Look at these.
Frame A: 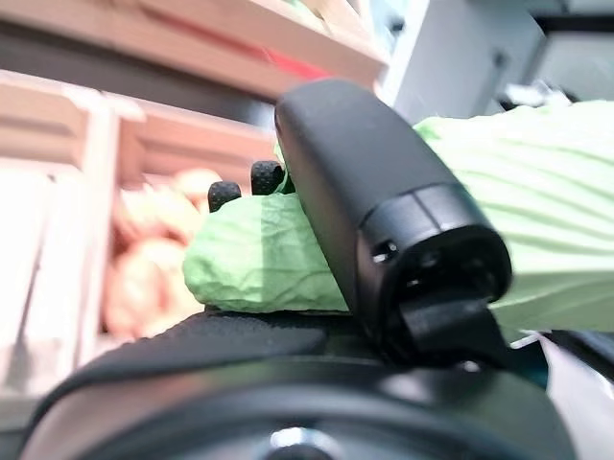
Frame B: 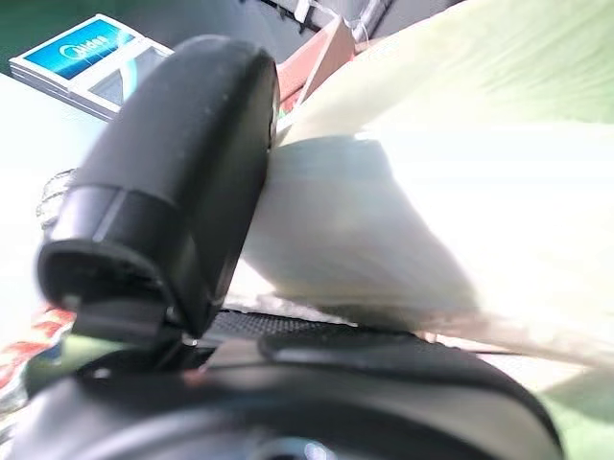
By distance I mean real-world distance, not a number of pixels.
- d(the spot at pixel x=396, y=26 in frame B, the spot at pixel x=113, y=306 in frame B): 185 cm.
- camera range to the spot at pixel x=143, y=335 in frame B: 5 cm.
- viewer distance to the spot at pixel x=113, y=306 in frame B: 5 cm.
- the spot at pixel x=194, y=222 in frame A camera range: 45 cm.
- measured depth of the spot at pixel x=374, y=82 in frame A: 52 cm.
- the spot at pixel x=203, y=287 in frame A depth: 9 cm.
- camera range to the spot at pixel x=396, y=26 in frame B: 146 cm.
